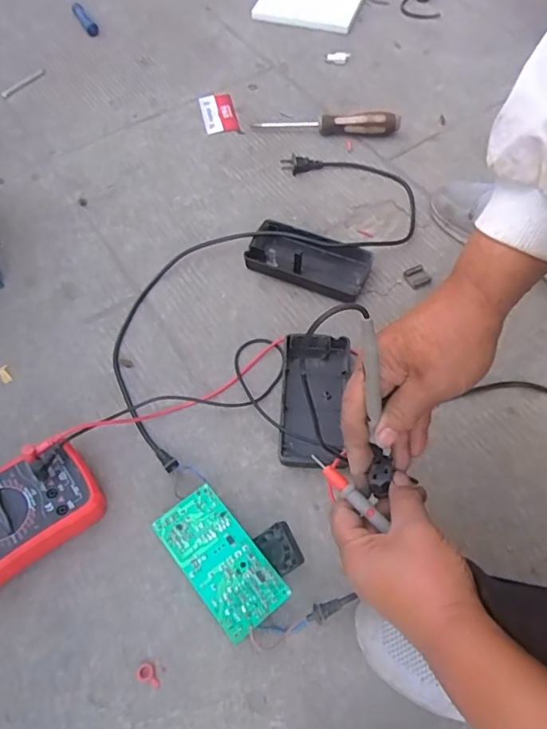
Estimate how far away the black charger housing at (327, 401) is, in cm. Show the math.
Edges: (320, 334), (311, 468)
Actual span across the line of sight ≈ 13.9 cm
Span in pixels = √((320 - 311)² + (468 - 334)²) = 134 px
Focal length ≈ 530 px
Distance from the camera = focal length · actual span / span in pixels = 530 · 13.9 / 134 = 55.0 cm
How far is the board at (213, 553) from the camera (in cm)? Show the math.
Edges: (175, 505), (265, 621)
Actual span across the line of sight ≈ 12.8 cm
Span in pixels = √((265 - 175)² + (621 - 505)²) = 147 px
Distance from the camera = focal length · actual span / span in pixels = 530 · 12.8 / 147 = 46.1 cm
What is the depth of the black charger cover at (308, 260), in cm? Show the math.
Edges: (250, 241), (367, 280)
Actual span across the line of sight ≈ 14.9 cm
Span in pixels = √((367 - 250)² + (280 - 241)²) = 123 px
Distance from the camera = focal length · actual span / span in pixels = 530 · 14.9 / 123 = 64.2 cm
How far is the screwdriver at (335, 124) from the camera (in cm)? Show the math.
Edges: (254, 124), (400, 124)
Actual span across the line of sight ≈ 21.3 cm
Span in pixels = 400 - 254 = 146 px
Distance from the camera = focal length · actual span / span in pixels = 530 · 21.3 / 146 = 77.3 cm
